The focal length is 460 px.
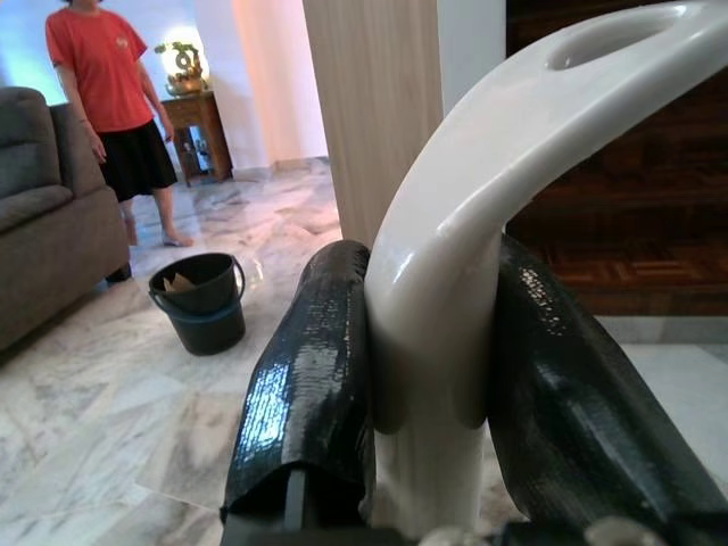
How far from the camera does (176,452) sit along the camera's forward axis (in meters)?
1.190

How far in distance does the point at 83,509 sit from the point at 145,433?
0.736 feet

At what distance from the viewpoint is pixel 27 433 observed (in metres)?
1.344

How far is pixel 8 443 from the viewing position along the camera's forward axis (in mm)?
1321

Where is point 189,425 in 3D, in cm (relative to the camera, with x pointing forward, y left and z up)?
(127.2, 48.8, -44.6)

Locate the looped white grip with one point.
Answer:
(449, 261)

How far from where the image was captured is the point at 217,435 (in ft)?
4.014

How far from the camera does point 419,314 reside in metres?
0.061

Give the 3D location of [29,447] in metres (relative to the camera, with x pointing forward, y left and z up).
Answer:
(1.294, 0.949, -0.515)

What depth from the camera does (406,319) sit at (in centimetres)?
6.3

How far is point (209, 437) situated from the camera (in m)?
1.219

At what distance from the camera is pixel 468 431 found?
80 millimetres

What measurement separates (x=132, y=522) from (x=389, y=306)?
4.067 ft

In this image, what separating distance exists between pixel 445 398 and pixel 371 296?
0.020 meters
